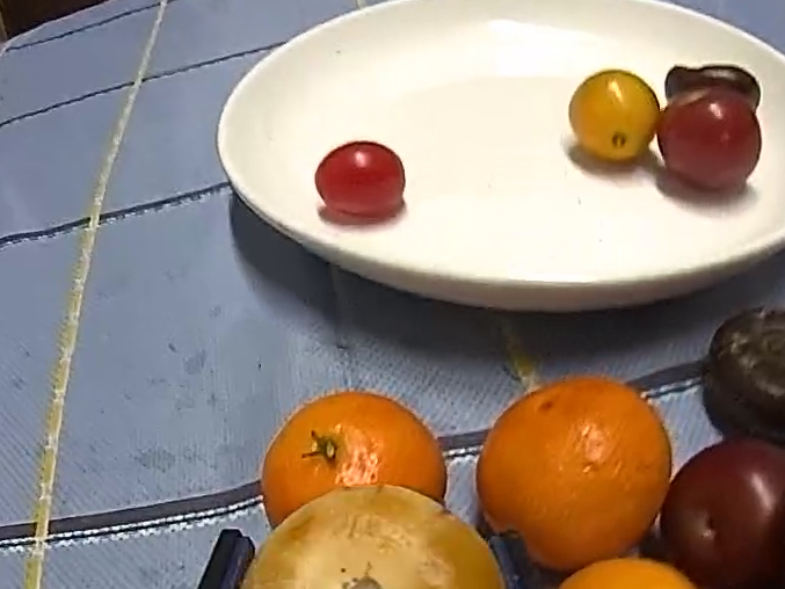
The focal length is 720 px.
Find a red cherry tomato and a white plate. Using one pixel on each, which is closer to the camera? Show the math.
Red cherry tomato: at (361, 175), depth: about 24.2 cm
White plate: at (464, 80), depth: about 32.9 cm
Compare the depths: 24.2 < 32.9
Answer: red cherry tomato
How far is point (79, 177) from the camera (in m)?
0.342
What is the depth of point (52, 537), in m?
0.198
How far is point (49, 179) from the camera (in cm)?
35.0
